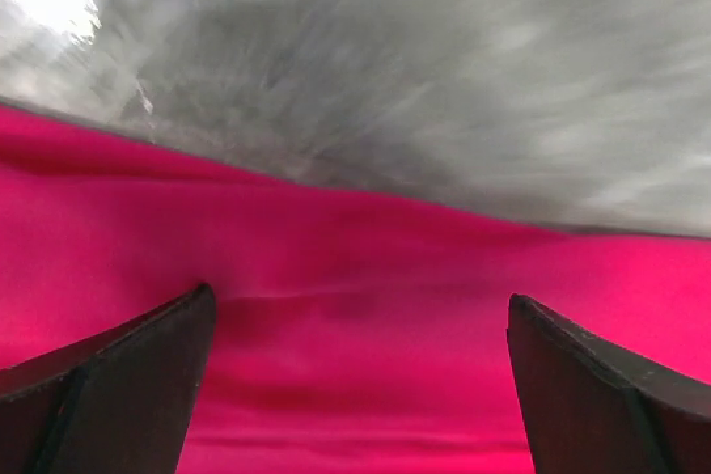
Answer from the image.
Current distance from fingertips to the cloth at pixel x=356, y=422 (inches)? Leave out the unit. 2.3
